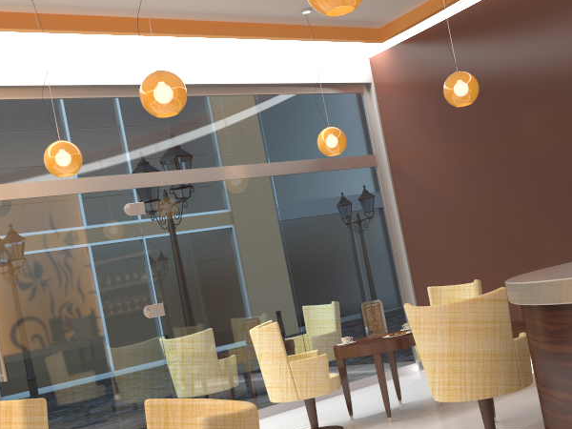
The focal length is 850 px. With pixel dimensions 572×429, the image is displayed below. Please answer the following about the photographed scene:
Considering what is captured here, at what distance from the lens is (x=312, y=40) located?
868 cm

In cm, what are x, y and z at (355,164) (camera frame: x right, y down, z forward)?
(81, -59, 995)

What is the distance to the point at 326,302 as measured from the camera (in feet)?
30.7

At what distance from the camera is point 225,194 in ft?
29.1

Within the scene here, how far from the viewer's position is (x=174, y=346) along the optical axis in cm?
823

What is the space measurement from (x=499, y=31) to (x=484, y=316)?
4325mm

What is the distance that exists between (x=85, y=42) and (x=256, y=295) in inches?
118

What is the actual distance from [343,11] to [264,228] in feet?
16.7

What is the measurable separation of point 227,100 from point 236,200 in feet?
3.54

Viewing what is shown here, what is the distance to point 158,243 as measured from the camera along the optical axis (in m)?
8.34

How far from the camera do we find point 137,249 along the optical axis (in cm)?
820

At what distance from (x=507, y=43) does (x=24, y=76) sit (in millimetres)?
4651

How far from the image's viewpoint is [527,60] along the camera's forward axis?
831cm

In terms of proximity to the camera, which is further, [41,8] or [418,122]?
[418,122]

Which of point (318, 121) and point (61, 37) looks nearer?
point (61, 37)

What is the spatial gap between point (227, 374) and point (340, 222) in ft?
7.49

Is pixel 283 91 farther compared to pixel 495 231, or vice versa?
pixel 283 91

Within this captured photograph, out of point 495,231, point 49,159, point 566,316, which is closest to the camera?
point 566,316

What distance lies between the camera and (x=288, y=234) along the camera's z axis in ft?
30.3

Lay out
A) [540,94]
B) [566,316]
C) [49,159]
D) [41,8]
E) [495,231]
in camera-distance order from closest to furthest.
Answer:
1. [566,316]
2. [49,159]
3. [41,8]
4. [540,94]
5. [495,231]

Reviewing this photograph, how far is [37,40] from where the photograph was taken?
7818 millimetres

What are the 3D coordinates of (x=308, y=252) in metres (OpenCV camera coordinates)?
(0.25, 0.42, 9.35)

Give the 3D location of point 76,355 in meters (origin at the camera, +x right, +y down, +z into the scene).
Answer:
(-1.88, 1.27, 7.67)
